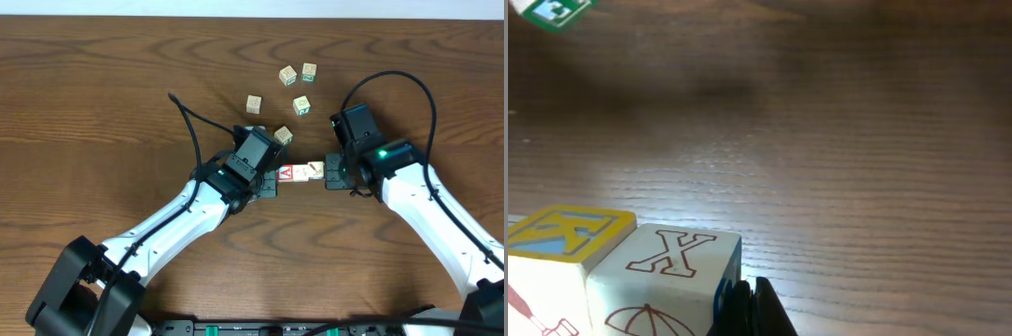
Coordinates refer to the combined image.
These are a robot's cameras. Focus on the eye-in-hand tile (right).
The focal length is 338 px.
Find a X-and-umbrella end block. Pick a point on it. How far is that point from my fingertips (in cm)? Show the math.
Where the fingertips would meet: at (741, 308), depth: about 9.5 cm
X-and-umbrella end block: at (673, 280), depth: about 8.1 cm
Ahead = object depth - fingertip depth = 8.1 - 9.5 = -1.4 cm
Right of the fingertips: about -1.6 cm
Down from the fingertips: about -1.2 cm
Distance = sqrt(ahead^2 + right^2 + down^2) = sqrt((-1.4)^2 + (-1.6)^2 + (-1.2)^2) = 2.4 cm
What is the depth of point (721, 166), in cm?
18.6
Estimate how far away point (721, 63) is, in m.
0.177
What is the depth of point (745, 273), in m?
0.195
